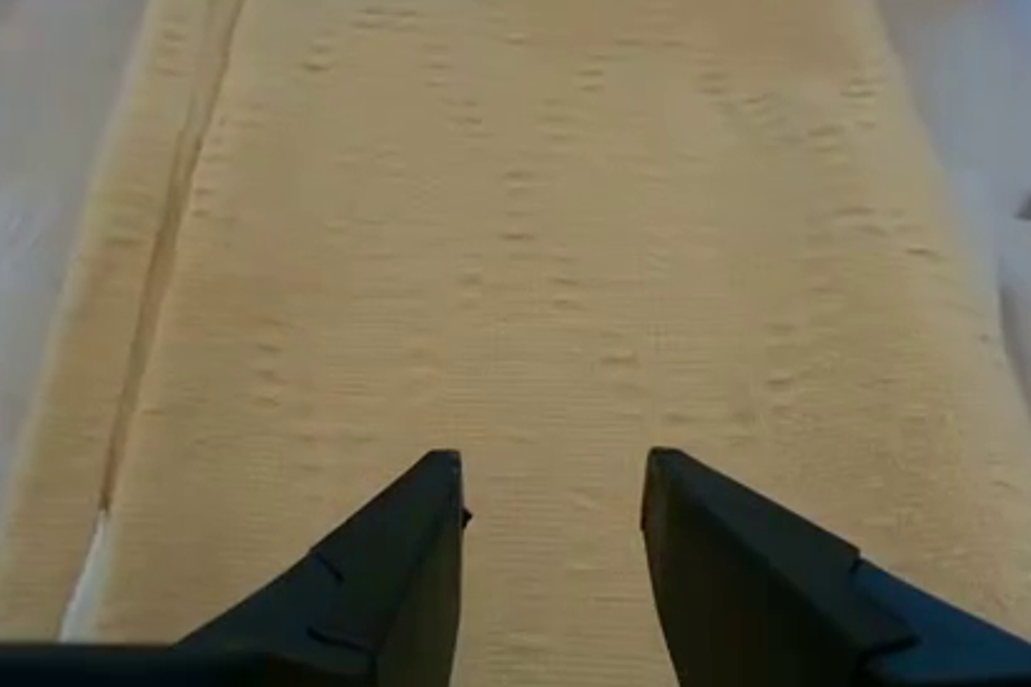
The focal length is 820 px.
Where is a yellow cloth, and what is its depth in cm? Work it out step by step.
Pixel: (515, 216)
Endpoints: (58, 339), (997, 339)
Size in pixels = 997 - 58 = 939 px
True size: about 19.7 cm
Distance from the camera = focal length * true size / size in pixels = 820 * 19.7 / 939 = 17.2 cm
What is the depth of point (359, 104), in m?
0.209
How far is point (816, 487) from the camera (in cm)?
15.7
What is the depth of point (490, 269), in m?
0.184
